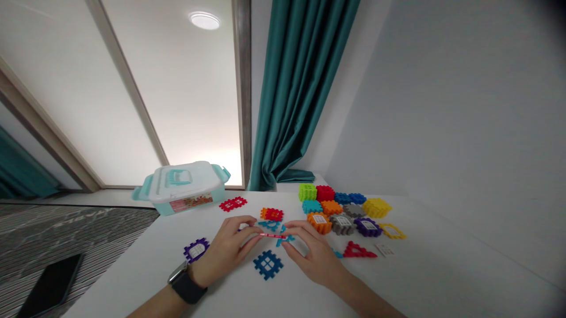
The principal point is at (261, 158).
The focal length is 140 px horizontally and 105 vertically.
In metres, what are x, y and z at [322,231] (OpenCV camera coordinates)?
(0.165, 0.261, 0.371)

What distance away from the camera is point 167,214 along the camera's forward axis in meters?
0.428

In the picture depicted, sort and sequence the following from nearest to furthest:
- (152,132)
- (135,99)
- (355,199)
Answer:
(355,199), (135,99), (152,132)

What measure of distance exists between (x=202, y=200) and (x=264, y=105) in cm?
70.3

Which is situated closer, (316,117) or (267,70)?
(267,70)

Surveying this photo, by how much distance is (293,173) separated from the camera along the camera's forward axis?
1.105 meters

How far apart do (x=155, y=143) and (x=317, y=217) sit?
1.412 meters

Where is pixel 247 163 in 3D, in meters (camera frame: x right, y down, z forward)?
(-0.117, 0.052, 1.182)

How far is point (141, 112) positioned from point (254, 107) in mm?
845

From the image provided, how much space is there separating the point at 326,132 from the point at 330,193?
0.785 meters

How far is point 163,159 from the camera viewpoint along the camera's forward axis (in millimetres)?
1305

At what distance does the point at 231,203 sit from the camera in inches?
19.18

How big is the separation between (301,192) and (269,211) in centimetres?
14.1

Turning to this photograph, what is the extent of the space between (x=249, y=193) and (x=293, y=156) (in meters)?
0.620

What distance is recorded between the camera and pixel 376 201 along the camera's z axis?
0.449m

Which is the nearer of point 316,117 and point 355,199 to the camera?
point 355,199

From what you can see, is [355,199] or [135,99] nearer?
[355,199]

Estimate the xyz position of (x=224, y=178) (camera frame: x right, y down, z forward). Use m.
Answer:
(-0.122, 0.088, 0.461)

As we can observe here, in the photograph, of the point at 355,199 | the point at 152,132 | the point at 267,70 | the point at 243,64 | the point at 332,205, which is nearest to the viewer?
the point at 332,205

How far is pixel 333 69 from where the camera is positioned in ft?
2.187

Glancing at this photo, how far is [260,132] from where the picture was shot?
0.866 metres

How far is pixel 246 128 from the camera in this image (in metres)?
1.010

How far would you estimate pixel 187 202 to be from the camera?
17.13 inches
